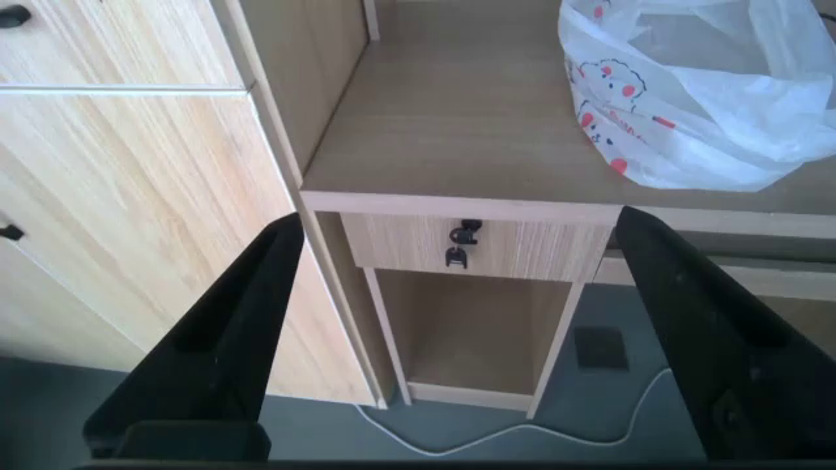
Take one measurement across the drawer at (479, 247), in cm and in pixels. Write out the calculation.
Physical span ~ 28.7 cm
Edge pixels: (349, 241), (601, 254)
Span in the image = sqrt((601 - 349)**2 + (254 - 241)**2) = 252 px
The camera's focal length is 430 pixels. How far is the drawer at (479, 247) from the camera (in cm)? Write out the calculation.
Depth = focal length * physical span / span in the image = 430 * 28.7 / 252 = 49.0 cm
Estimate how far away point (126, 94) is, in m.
0.38
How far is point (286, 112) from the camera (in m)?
0.41
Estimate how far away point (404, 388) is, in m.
0.89
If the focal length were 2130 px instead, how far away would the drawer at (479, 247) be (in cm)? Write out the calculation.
Depth = focal length * physical span / span in the image = 2130 * 28.7 / 252 = 242.6 cm
